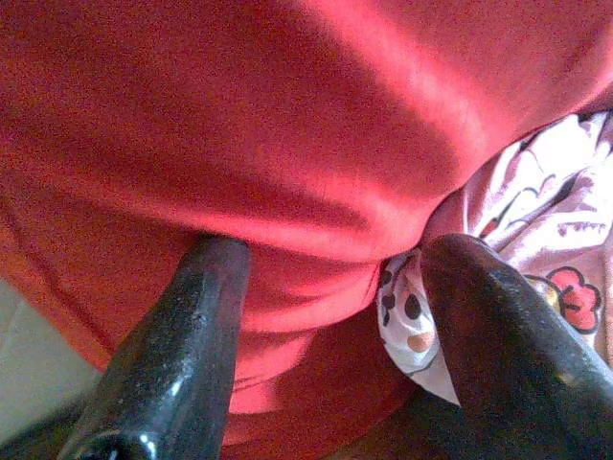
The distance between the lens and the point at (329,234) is 4.4 inches.
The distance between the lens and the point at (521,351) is 2.4 inches.
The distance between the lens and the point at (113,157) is 3.2 inches.
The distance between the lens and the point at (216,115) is 2.9 inches.
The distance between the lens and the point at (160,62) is 2.8 inches.
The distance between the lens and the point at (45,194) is 3.4 inches.
